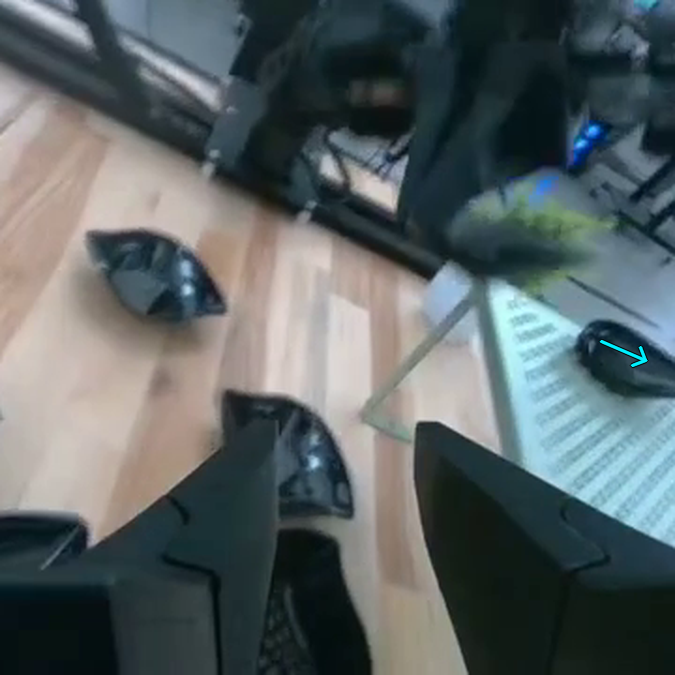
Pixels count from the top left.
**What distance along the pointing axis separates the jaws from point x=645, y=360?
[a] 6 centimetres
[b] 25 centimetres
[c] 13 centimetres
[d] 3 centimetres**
b

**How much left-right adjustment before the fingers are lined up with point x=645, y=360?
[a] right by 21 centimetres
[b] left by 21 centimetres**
a

